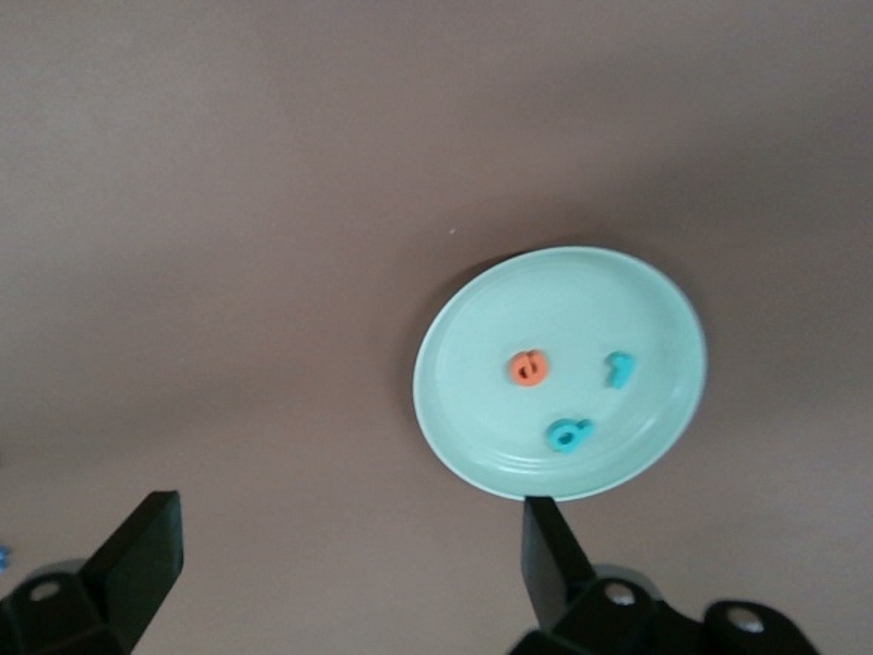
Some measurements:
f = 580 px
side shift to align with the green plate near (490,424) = Right 8 centimetres
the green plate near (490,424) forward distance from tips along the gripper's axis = 26 centimetres
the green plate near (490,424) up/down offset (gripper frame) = Down 7 centimetres
